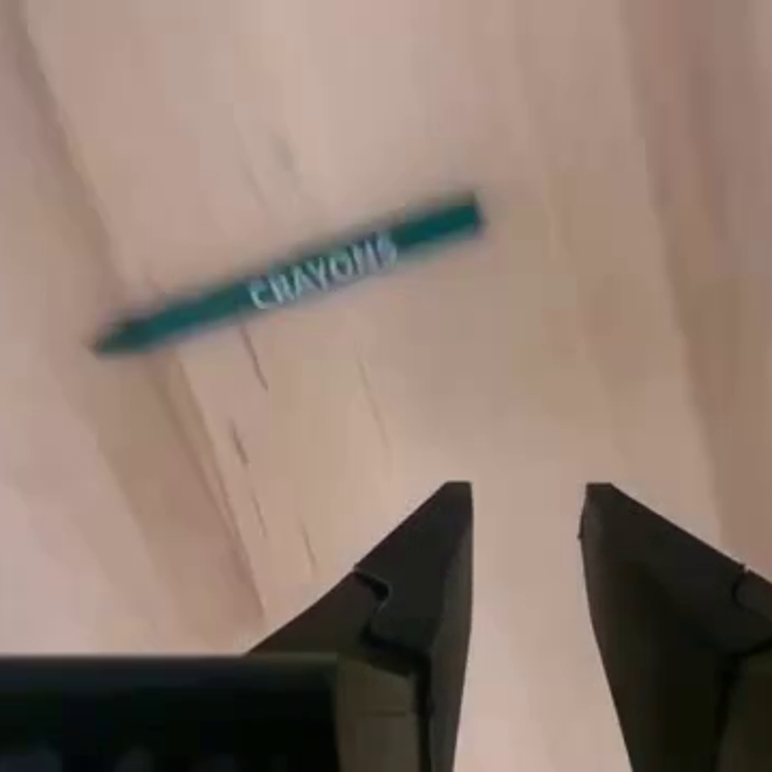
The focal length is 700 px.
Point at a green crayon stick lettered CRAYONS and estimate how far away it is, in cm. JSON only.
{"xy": [395, 243], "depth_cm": 13.8}
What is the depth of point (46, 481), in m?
0.153
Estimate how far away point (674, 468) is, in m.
0.150
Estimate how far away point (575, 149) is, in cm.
13.3
